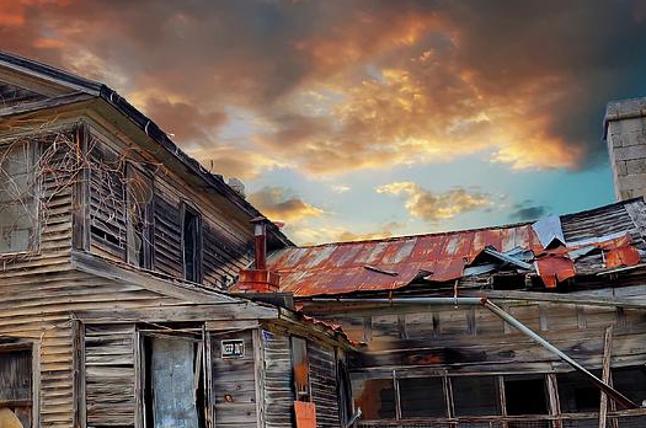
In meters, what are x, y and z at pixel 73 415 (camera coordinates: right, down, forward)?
(-3.43, 2.77, 11.21)

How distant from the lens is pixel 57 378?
37.5ft

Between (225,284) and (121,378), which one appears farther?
(225,284)

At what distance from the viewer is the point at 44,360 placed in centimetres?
1152

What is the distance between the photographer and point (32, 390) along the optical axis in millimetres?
11546

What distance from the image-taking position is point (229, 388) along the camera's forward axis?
1099 cm

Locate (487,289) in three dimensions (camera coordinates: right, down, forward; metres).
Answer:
(2.92, 1.36, 15.27)

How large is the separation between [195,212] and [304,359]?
15.1 ft

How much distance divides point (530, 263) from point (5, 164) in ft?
30.2

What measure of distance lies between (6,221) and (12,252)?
0.53 meters

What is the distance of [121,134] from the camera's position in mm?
13176

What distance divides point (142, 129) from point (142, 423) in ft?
15.0

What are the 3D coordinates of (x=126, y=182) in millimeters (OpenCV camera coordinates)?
(-3159, -506, 13315)

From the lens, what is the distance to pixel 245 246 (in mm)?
19123

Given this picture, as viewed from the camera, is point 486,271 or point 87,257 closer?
point 87,257

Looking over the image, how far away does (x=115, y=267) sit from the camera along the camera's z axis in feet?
38.1

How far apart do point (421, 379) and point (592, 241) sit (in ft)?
13.8

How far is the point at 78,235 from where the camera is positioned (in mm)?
11920

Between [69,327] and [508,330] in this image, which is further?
[508,330]

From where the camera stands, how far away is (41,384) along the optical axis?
37.6 feet

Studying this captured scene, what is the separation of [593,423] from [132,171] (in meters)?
10.1
